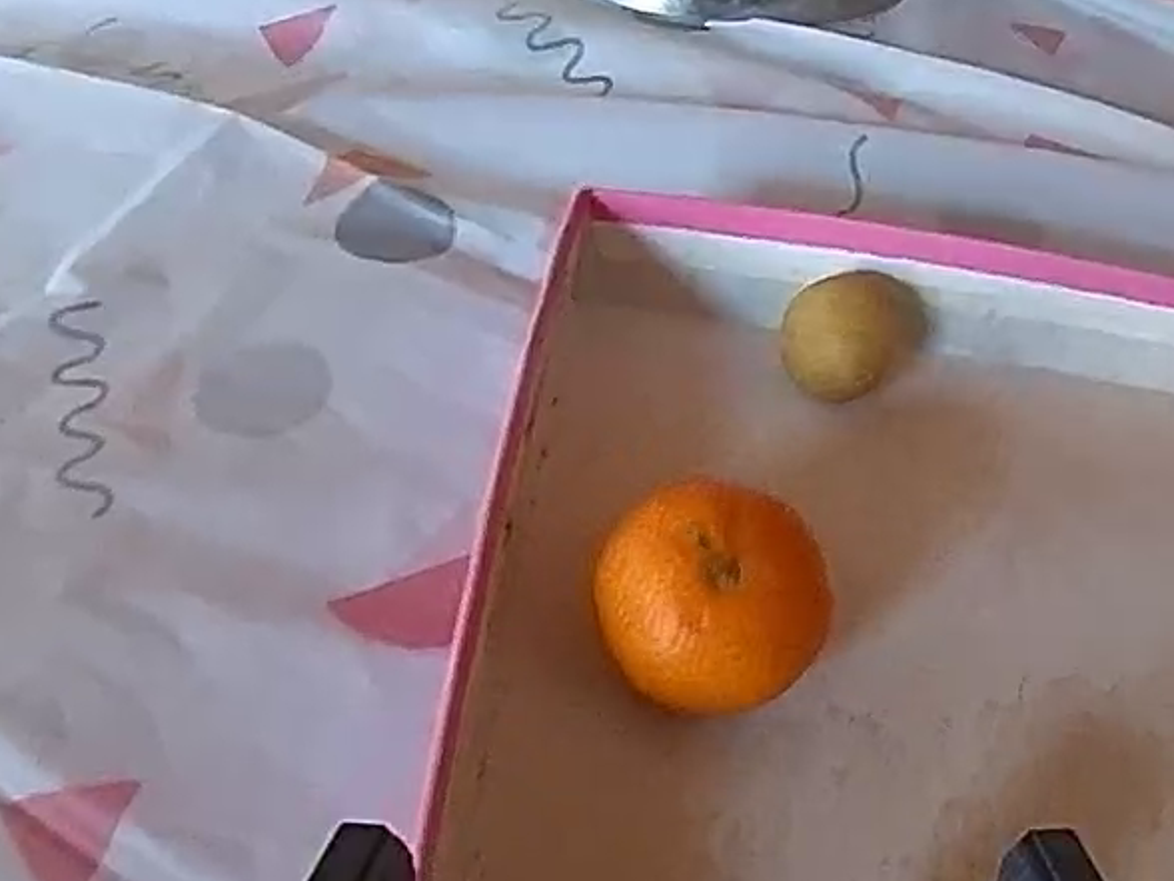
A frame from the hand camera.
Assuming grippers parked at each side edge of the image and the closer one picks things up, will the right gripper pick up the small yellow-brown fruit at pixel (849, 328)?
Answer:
yes
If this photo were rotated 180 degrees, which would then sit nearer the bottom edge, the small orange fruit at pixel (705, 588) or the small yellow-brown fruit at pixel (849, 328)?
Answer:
the small yellow-brown fruit
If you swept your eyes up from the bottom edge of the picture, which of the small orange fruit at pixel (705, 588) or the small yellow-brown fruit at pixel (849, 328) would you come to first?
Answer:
the small orange fruit
